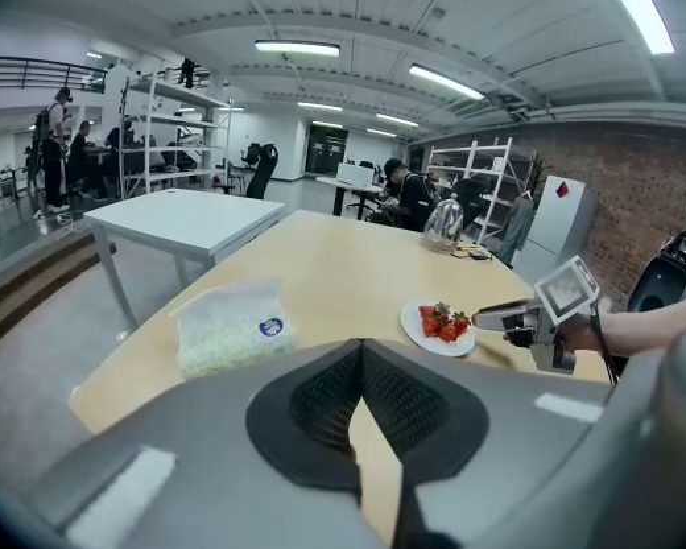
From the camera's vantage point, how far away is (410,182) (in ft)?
5.202

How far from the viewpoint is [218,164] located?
3.802 metres

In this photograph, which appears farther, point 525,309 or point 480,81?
point 480,81

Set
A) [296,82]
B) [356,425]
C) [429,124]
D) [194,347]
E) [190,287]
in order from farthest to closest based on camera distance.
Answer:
1. [429,124]
2. [296,82]
3. [190,287]
4. [356,425]
5. [194,347]

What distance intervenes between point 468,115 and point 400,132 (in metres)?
2.084

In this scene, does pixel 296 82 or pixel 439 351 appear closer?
pixel 439 351

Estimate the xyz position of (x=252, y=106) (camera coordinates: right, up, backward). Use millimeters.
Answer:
(-2846, 4920, -4468)

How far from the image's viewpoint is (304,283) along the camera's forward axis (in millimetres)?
442

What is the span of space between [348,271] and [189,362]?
40.0 centimetres

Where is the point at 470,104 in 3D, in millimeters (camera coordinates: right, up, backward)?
(2379, 3130, -2482)

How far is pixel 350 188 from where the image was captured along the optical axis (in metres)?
2.299

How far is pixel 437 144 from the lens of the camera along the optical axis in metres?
4.416

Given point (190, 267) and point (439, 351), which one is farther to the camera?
point (190, 267)

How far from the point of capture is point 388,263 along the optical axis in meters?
0.591

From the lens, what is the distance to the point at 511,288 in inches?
22.06

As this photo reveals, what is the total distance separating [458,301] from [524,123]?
410.0 centimetres

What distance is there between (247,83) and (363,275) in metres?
5.973

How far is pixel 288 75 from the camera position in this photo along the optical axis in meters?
2.789

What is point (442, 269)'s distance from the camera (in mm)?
607

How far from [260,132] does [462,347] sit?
6827mm

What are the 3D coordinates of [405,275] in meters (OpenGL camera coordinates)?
(0.176, -0.004, -0.545)

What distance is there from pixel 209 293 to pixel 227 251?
434 mm

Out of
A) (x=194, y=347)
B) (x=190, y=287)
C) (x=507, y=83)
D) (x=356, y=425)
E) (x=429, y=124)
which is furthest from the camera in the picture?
(x=429, y=124)
